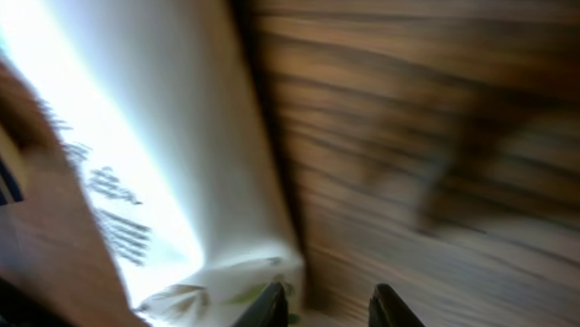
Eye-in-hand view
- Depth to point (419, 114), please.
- 8.1 centimeters.
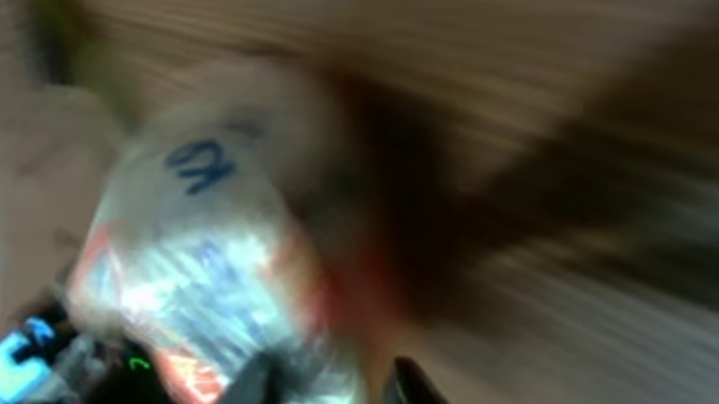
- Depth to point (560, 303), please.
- 9.6 centimeters.
